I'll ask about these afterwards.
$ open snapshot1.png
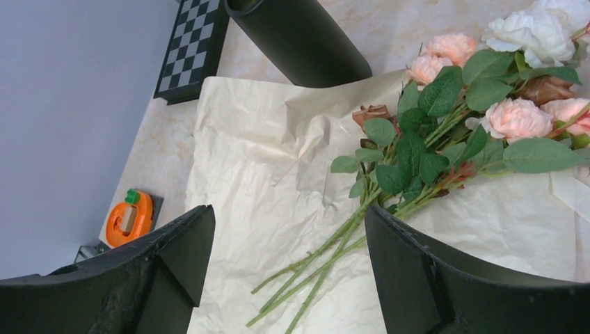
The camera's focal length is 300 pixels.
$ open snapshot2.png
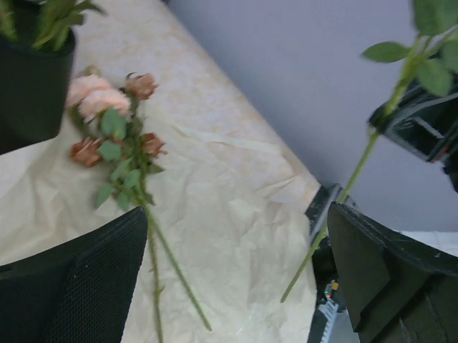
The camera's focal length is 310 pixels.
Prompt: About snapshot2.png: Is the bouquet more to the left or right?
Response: left

